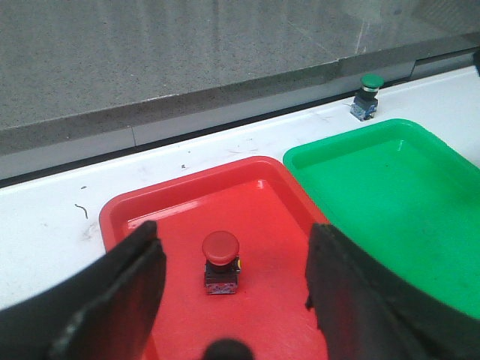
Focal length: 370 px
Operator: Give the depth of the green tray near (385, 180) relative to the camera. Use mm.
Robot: It's 563 millimeters away.
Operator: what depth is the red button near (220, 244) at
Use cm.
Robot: Around 37.9 centimeters.
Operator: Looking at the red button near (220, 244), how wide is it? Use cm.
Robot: It measures about 3.5 centimeters.
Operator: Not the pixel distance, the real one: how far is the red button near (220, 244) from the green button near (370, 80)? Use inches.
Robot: Somewhere around 16.8 inches.
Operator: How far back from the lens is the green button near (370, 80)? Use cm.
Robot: I'd estimate 64.4 centimeters.
